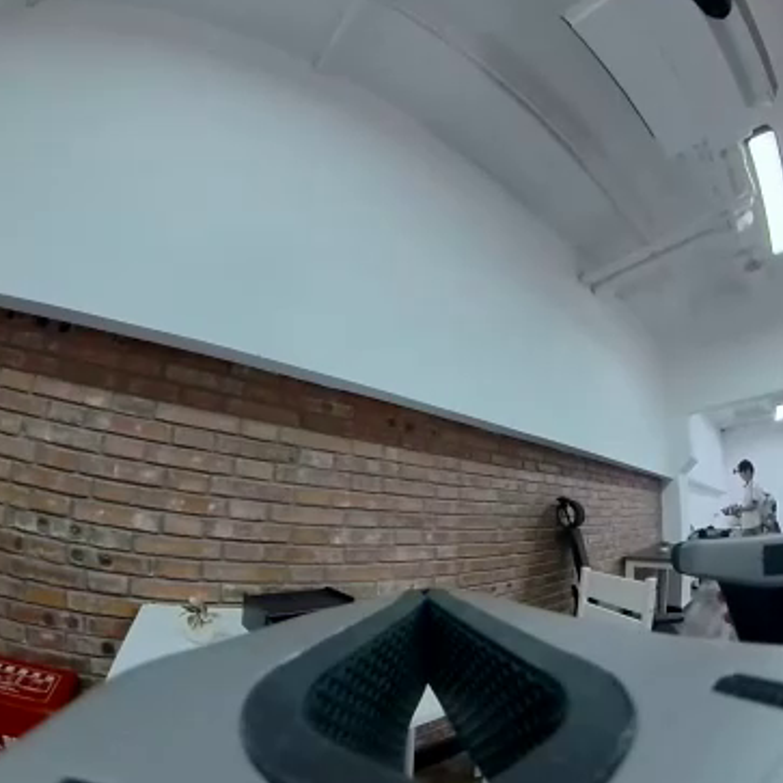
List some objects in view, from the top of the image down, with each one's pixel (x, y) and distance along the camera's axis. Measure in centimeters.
- white chair: [605, 598], 99.4 cm
- black tray: [259, 611], 60.6 cm
- small green plant: [197, 615], 51.8 cm

